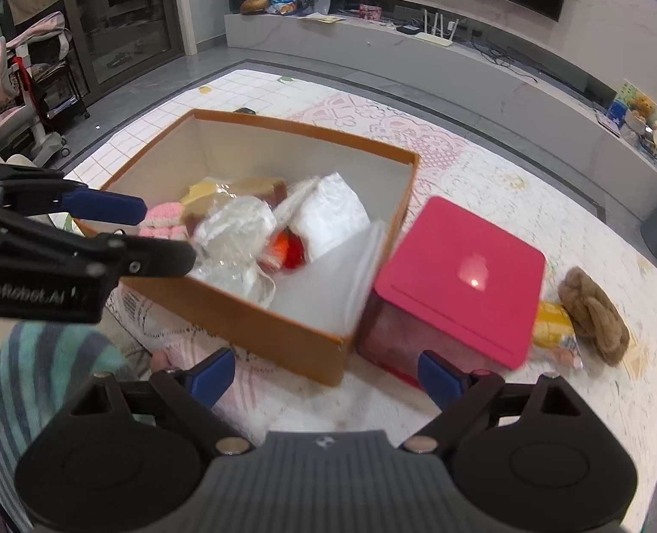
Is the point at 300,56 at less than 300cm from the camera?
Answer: Yes
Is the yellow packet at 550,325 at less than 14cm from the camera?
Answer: No
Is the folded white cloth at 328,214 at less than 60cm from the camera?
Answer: Yes
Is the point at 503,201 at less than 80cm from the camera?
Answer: Yes
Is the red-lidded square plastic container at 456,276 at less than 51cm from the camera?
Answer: Yes
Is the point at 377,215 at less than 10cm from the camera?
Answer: No
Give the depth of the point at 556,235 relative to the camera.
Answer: 39.6cm
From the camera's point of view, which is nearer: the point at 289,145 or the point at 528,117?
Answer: The point at 289,145
